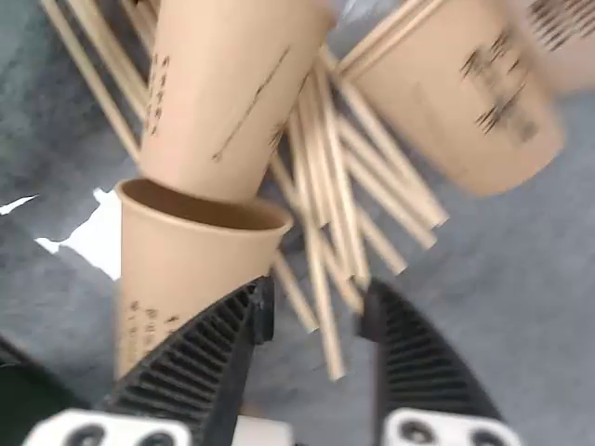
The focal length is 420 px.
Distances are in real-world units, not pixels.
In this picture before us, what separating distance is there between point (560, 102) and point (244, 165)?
183 millimetres

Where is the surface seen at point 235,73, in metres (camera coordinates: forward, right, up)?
(0.151, -0.020, 0.052)

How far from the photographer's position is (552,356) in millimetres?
243

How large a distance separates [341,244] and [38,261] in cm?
16.1

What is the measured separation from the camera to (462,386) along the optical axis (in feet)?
0.285

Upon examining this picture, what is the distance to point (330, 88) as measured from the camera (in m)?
0.225

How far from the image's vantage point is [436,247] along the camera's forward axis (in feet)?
0.771

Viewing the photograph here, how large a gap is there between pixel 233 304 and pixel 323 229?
120 millimetres

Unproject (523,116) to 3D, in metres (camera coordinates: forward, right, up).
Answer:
(0.175, 0.095, 0.042)

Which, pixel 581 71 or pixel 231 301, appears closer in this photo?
pixel 231 301

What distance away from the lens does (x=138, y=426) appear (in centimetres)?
7.3

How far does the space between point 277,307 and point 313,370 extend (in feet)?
0.135

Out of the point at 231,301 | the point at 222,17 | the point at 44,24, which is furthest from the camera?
the point at 44,24

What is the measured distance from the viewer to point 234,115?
0.521 ft

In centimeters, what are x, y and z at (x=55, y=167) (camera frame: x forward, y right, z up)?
(22.0, -12.3, 2.6)

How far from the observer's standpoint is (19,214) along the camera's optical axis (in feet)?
0.725

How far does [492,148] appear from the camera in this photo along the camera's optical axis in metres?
0.182

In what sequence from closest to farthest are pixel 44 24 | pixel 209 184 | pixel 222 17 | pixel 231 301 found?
pixel 231 301, pixel 222 17, pixel 209 184, pixel 44 24

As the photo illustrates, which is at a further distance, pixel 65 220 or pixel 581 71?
pixel 65 220

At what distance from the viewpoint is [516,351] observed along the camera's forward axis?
0.241m

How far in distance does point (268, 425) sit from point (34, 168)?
0.576 feet

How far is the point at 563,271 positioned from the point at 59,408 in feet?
0.930

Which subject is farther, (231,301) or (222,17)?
(222,17)
